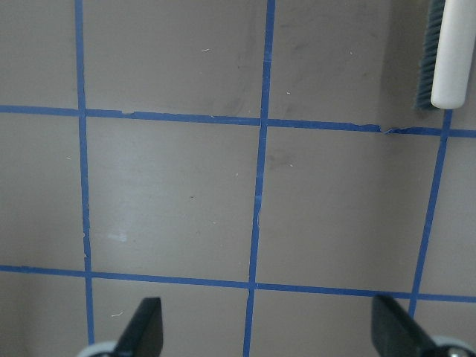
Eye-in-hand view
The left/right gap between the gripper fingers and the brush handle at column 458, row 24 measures 22.2 centimetres to the right.
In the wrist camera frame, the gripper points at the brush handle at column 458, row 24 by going up.
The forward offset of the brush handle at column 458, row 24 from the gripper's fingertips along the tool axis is 23.3 centimetres.
